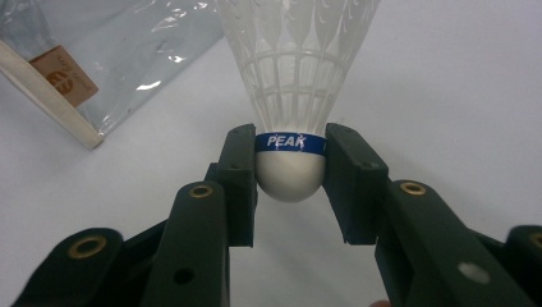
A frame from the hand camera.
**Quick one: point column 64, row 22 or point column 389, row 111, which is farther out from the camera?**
Point column 64, row 22

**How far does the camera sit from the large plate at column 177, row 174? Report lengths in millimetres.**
Not in frame

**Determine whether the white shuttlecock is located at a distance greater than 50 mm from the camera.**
Yes

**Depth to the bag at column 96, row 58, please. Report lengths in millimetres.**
223 mm

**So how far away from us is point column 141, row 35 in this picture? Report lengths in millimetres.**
228 mm

